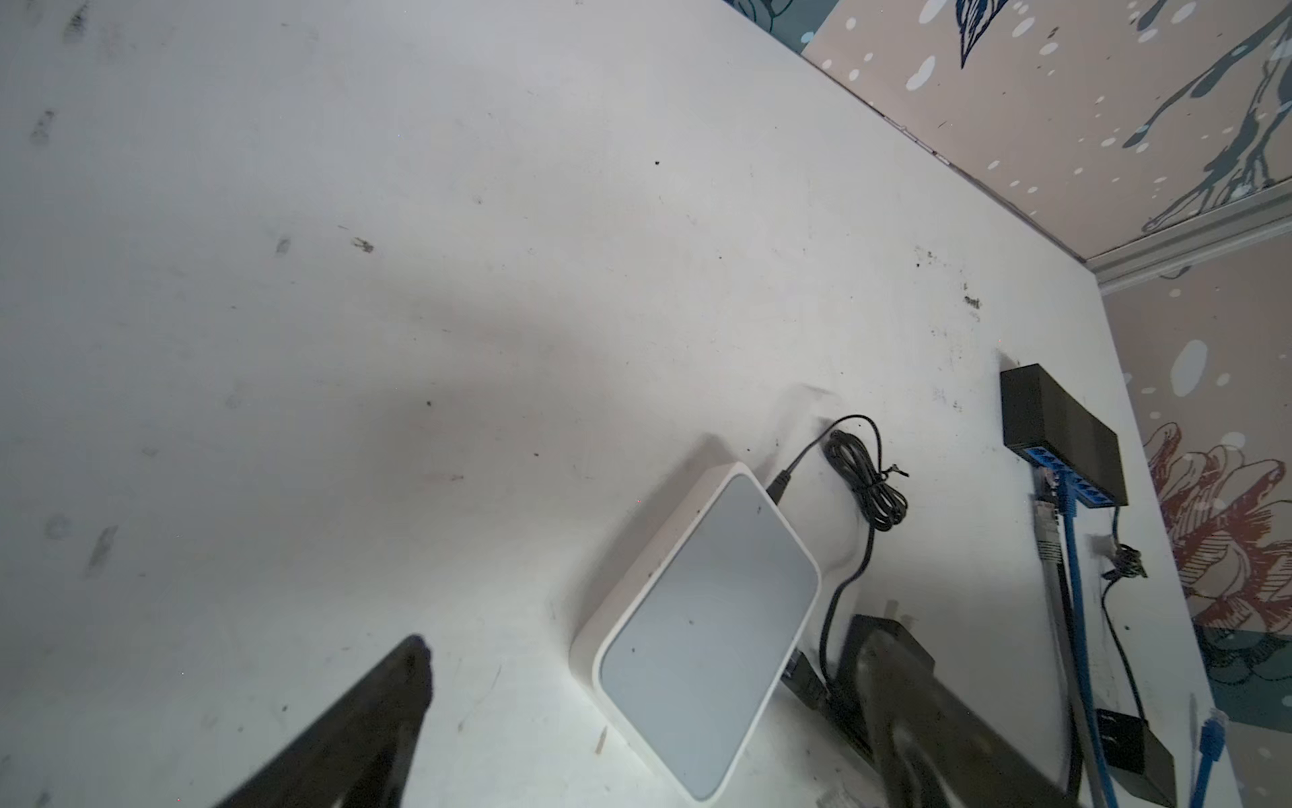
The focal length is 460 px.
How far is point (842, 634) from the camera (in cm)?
23.7
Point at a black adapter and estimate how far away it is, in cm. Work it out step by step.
Location: (1141, 764)
Edge pixels: (1113, 776), (1159, 740)
Size in the image = √((1159 − 1113)² + (776 − 740)²) = 58 px
Physical size ≈ 4.1 cm
Distance from the camera = focal length × physical size / size in the image = 460 × 4.1 / 58 = 32.5 cm
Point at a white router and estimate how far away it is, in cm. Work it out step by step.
Location: (679, 654)
Edge pixels: (628, 740), (792, 530)
Size in the image = √((792 − 628)² + (740 − 530)²) = 266 px
Physical size ≈ 10.4 cm
Distance from the camera = focal length × physical size / size in the image = 460 × 10.4 / 266 = 18.0 cm
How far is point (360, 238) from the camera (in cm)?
16.9
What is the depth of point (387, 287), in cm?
16.9
